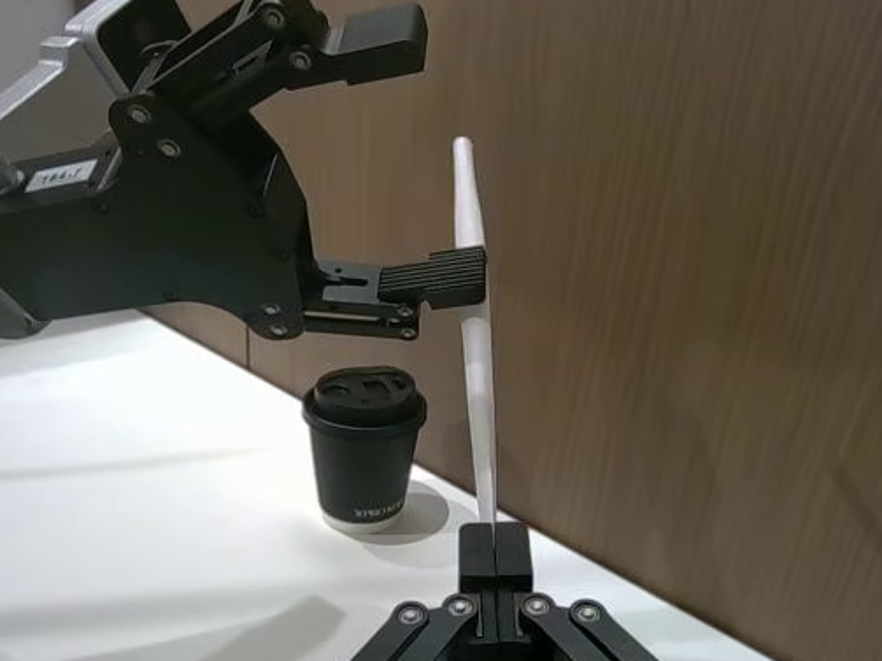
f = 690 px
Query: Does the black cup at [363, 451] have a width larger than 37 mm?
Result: Yes.
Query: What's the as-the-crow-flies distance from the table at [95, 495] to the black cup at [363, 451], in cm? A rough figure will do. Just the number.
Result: 22
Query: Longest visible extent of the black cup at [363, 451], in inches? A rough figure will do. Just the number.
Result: 4
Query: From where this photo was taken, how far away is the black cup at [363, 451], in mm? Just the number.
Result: 466
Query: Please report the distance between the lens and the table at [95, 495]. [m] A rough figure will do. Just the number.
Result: 0.52
